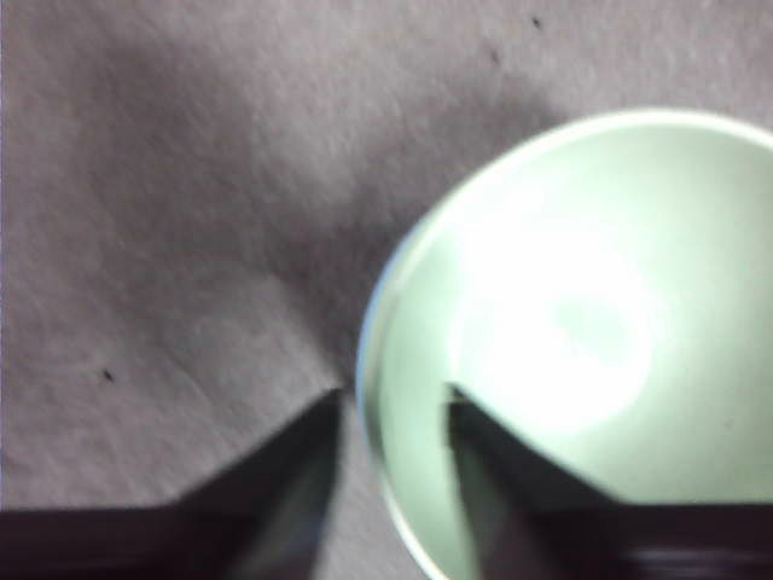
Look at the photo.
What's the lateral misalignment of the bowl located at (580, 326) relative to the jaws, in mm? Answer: right: 70
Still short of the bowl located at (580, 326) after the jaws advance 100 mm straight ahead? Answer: no
